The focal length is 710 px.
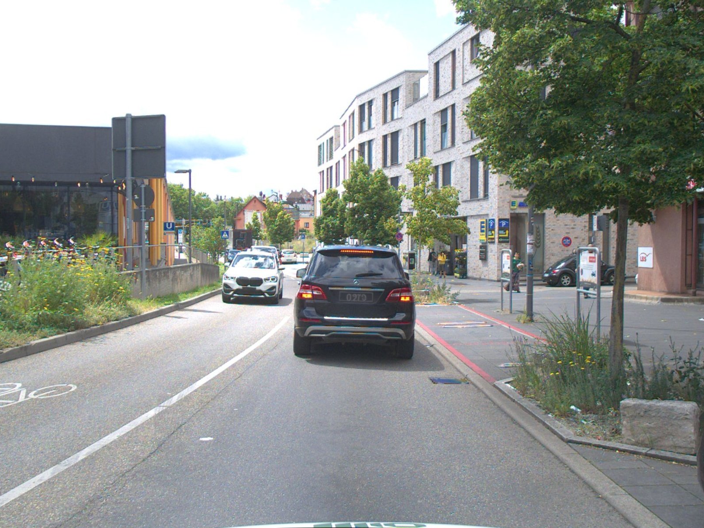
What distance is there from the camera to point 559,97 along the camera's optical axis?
713 centimetres

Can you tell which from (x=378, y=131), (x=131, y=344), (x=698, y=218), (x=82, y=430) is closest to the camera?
(x=82, y=430)

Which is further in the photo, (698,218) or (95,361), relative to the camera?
(698,218)

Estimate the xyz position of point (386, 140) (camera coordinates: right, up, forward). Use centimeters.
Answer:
(282, 960, 5797)

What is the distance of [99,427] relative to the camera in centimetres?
643

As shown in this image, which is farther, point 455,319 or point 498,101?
point 455,319

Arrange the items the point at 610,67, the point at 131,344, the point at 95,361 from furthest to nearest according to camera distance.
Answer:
the point at 131,344
the point at 95,361
the point at 610,67

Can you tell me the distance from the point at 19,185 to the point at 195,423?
69.9ft

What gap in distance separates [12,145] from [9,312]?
10.9 meters

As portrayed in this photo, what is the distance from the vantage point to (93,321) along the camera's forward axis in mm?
12897

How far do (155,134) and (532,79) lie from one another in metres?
15.0

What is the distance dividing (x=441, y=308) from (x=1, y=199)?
1914cm

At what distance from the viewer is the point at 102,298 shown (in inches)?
611

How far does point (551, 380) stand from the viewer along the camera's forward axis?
24.4 ft

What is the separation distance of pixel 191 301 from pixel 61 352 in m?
9.67

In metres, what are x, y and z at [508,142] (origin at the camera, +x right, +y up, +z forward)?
(1.66, 1.22, 7.55)

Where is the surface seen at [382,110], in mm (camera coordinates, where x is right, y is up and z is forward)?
(2463, 12011, 58395)

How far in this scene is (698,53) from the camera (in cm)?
661

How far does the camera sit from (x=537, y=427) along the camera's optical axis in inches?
264

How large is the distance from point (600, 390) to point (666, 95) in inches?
113

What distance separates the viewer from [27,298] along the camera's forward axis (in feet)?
41.4

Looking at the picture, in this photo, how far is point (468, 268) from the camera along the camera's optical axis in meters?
42.9
